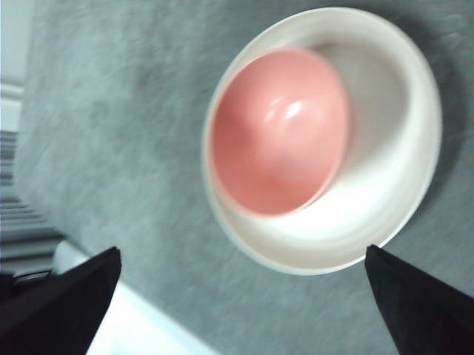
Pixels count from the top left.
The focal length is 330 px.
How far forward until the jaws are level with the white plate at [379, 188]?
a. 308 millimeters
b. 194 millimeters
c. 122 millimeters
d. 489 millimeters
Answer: c
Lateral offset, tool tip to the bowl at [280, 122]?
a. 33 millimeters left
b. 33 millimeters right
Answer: b
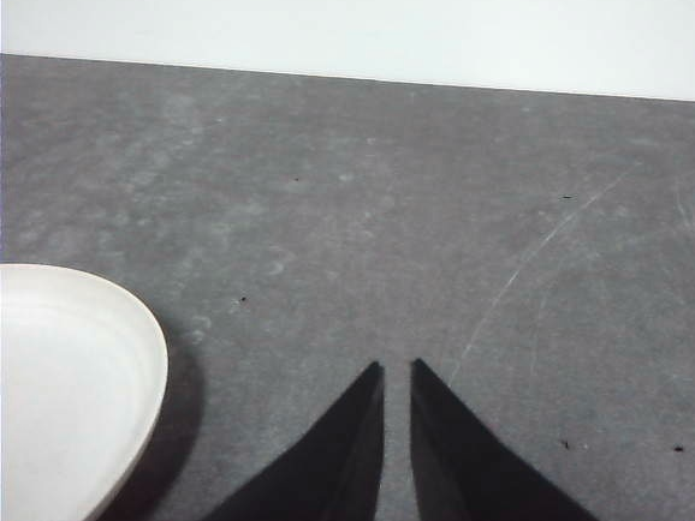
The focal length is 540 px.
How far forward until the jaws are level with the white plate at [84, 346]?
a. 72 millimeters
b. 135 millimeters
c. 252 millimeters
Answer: b
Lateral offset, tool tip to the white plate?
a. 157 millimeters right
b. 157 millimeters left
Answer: b
